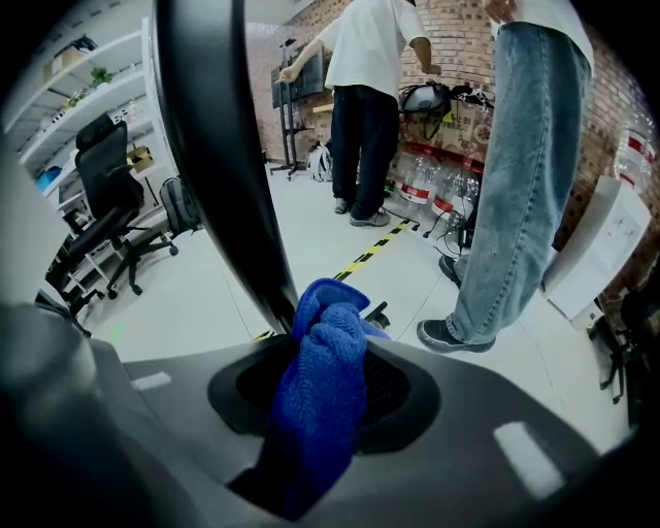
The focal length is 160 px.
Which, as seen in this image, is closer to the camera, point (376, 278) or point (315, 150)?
point (376, 278)

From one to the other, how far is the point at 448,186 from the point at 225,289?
3.946 feet

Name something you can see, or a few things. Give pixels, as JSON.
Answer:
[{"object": "office chair", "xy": [111, 222]}, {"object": "bunched blue cloth", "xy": [321, 402]}]

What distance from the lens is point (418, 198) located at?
803mm

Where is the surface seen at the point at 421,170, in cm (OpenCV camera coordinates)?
(54.5, -52.3, 72.8)

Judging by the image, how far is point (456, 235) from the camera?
0.710 meters

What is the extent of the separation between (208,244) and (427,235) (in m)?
1.283

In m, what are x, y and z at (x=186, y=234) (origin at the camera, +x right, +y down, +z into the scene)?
(-1.079, -0.218, 0.964)

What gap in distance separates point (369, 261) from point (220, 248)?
654mm

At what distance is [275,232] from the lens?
3.47 inches

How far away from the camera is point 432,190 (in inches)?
29.14

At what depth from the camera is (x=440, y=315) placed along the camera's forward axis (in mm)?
474

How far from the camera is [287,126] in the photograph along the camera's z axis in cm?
147.0

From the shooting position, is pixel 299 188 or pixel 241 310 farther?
pixel 299 188

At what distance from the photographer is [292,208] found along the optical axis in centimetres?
108.3

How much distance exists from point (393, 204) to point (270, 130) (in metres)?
2.543

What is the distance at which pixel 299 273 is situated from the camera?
64.1 centimetres

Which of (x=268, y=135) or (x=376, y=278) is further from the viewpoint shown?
(x=268, y=135)
